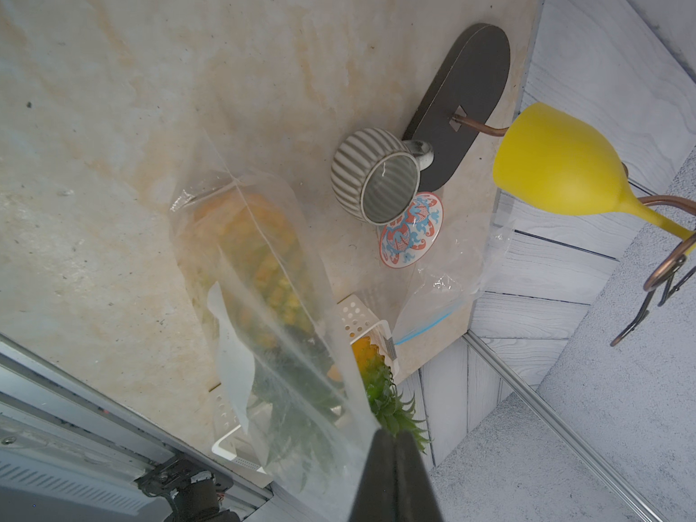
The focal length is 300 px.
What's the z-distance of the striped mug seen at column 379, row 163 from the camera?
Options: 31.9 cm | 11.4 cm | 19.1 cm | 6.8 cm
31.9 cm
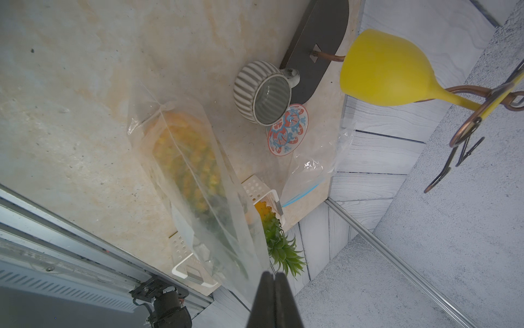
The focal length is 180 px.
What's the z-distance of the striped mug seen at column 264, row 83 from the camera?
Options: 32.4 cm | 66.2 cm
32.4 cm
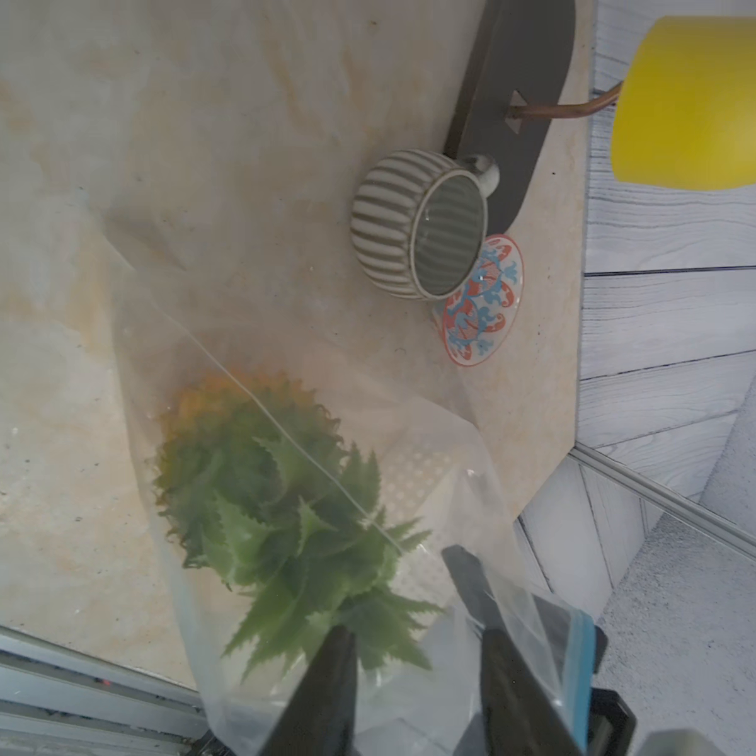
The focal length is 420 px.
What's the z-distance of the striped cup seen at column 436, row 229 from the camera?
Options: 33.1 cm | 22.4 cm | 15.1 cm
33.1 cm
